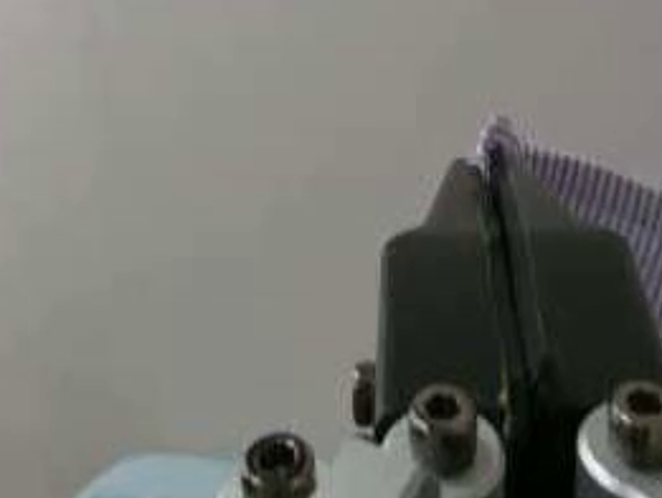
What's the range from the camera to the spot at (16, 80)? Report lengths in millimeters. 1788 millimeters
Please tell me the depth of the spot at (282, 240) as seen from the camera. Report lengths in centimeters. 108.6 centimeters
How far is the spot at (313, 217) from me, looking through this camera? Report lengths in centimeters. 102.2 centimeters
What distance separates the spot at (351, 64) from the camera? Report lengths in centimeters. 92.3 centimeters
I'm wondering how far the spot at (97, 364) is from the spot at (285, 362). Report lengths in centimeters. 66.6 centimeters
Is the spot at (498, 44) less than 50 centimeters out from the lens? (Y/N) N
